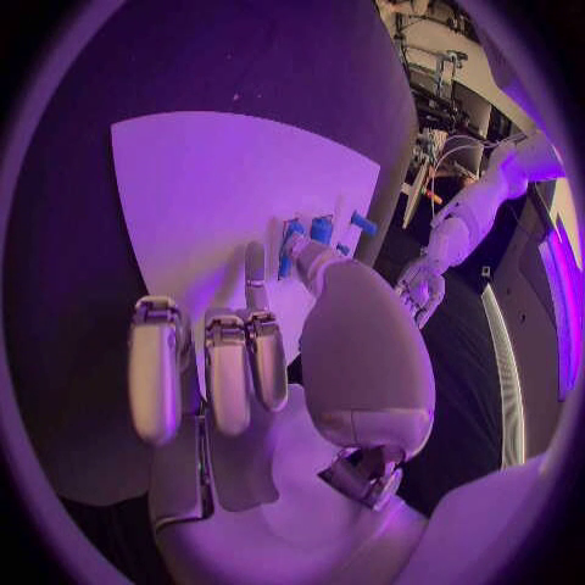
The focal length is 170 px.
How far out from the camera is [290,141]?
117 millimetres

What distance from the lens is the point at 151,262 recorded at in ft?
0.267

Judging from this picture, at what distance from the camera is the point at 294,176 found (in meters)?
0.138

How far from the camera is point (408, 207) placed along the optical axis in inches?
46.57

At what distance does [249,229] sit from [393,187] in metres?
0.510

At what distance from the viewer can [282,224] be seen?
157 millimetres

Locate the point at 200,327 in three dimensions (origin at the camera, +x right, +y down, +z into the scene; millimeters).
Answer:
(-78, 26, 132)

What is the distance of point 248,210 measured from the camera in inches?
4.78

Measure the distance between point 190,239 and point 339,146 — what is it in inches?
7.16

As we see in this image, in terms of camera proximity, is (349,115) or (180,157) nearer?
(180,157)

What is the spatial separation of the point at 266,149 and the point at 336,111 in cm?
10.2

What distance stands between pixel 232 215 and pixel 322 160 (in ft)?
0.367

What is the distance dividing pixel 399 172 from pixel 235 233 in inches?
21.91

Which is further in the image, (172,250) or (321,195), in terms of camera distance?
(321,195)

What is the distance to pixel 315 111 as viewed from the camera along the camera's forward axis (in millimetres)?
116

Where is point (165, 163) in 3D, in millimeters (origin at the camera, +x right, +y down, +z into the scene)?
(-68, -56, 64)

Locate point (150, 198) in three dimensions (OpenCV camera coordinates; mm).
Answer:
(-77, -42, 66)

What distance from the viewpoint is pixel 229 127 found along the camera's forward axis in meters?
0.080

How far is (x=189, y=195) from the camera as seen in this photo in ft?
0.274

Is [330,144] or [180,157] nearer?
[180,157]

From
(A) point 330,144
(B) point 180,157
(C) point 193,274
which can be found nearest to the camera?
(B) point 180,157

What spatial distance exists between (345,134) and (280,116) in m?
0.107

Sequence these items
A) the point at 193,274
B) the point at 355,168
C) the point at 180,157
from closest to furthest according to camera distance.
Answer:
1. the point at 180,157
2. the point at 193,274
3. the point at 355,168
